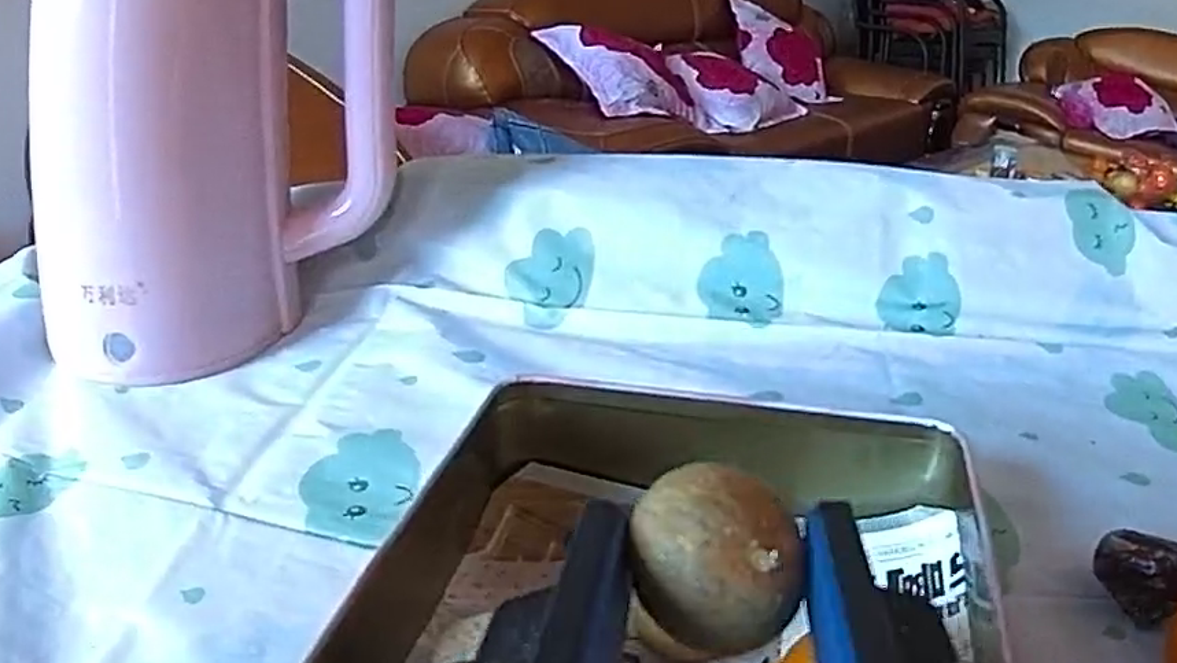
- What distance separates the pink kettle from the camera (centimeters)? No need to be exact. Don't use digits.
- thirty-one centimetres
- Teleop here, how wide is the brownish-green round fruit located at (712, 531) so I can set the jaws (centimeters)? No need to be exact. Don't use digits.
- two centimetres
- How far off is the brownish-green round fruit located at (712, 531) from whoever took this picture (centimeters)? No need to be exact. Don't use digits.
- eleven centimetres
